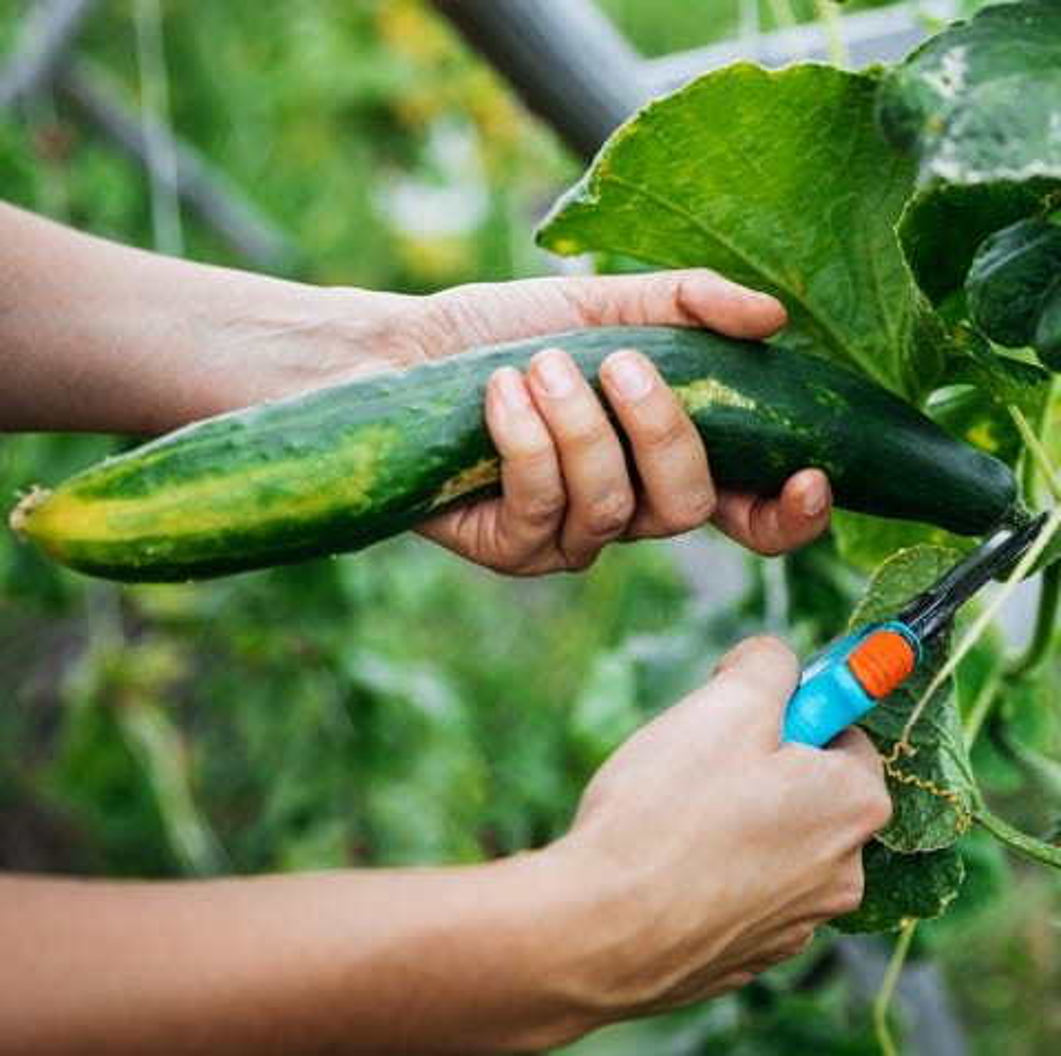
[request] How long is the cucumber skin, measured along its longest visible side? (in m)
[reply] 0.266 m
